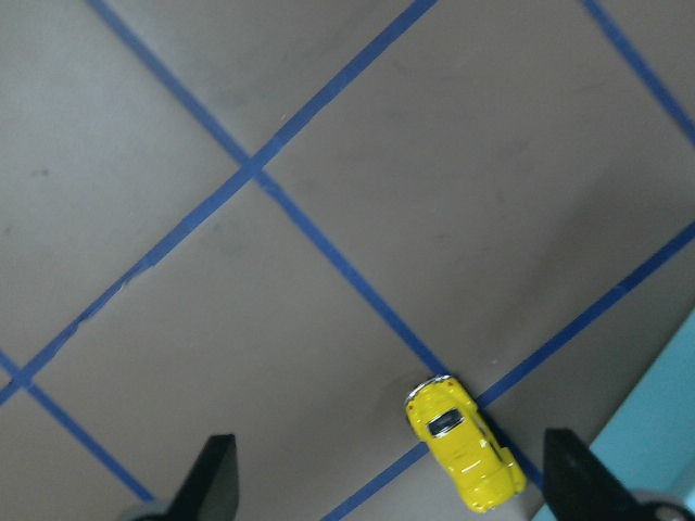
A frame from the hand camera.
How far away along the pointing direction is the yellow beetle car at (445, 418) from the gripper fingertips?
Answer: Around 19.0 cm forward.
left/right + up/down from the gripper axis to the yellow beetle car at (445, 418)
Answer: To line the gripper up with the yellow beetle car at (445, 418) in its own frame, it should move 5.4 cm right and 7.3 cm down.
